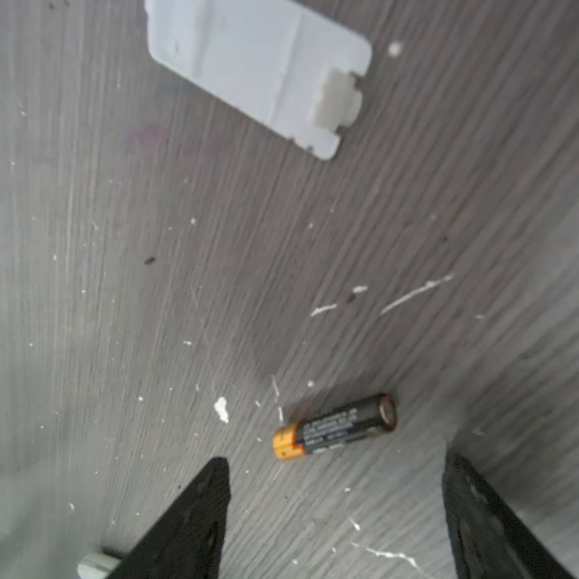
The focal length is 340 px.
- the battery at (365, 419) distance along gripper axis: 0.7 cm
